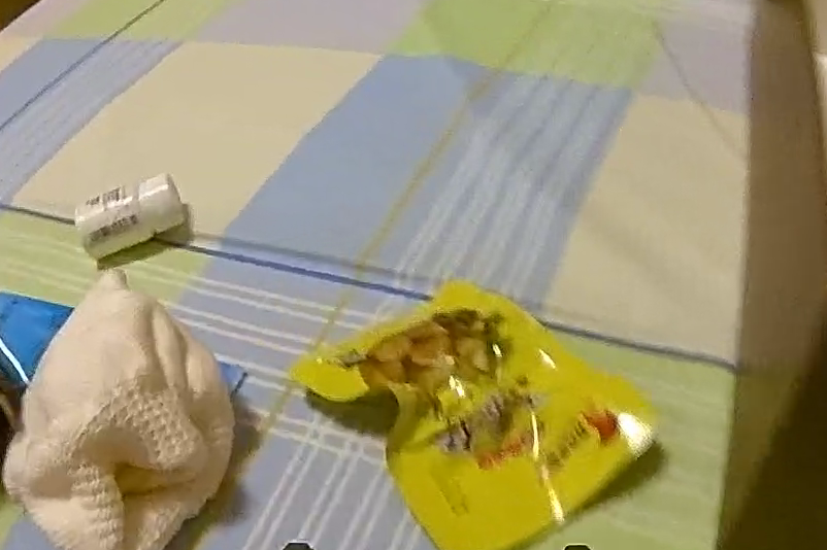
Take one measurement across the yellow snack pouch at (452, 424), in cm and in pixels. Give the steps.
True size ≈ 7.2 cm
Opposite edges: (392, 475), (555, 337)
Apparent size = √((555 − 392)² + (475 − 337)²) = 214 px
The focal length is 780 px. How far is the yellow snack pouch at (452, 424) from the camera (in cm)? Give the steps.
Depth = focal length × true size ÷ apparent size = 780 × 7.2 ÷ 214 = 26.2 cm
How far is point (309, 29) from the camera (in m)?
0.448
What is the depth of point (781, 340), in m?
0.180
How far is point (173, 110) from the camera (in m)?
0.404
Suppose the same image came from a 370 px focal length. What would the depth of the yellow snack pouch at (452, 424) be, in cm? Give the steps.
Depth = focal length × true size ÷ apparent size = 370 × 7.2 ÷ 214 = 12.4 cm
